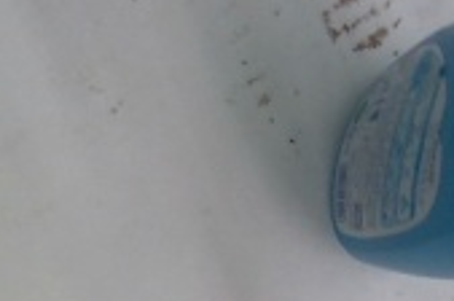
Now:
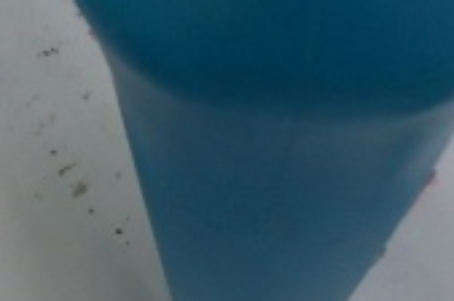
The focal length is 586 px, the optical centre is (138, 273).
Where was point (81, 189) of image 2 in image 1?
[265, 100]
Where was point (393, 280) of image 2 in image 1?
out of view
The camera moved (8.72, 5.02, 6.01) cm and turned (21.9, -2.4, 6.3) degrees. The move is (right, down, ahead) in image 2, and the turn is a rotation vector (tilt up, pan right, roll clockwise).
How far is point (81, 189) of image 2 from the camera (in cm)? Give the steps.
In image 1: (265, 100)
Lens distortion: small
Without the rotation = (265, 100) rotated by (-21.9, 2.4, -6.3) degrees = (278, 314)
Disparity in x = 278 − 81 = 197 px
Pixels from centre = 278 − 138 = 140 px
Depth = (focal length × move right − pixels from centre × move ahead) ÷ disparity = (586 × 8.72 − 140 × 6.01) ÷ 197 = (5109.92 − 841.4) ÷ 197 = 4268.52 ÷ 197 = 21.7 cm
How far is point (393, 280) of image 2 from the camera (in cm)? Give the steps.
In image 1: out of view, so can't triangulate
Estimated depth ≈ 19.2 cm
